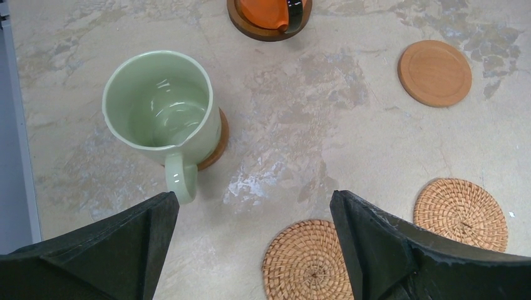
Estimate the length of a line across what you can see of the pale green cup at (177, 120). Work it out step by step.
Real size ≈ 12.6 cm
Endpoints: (122, 63), (215, 160)
Apparent size = √((215 - 122)² + (160 - 63)²) = 134 px
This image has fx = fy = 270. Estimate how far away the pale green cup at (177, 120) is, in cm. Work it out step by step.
Depth = focal length × real size / apparent size = 270 × 12.6 / 134 = 25.4 cm
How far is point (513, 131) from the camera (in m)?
0.317
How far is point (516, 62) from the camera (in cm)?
34.1
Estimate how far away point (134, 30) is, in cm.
33.6
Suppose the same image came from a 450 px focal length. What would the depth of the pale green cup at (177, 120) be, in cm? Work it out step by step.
Depth = focal length × real size / apparent size = 450 × 12.6 / 134 = 42.3 cm
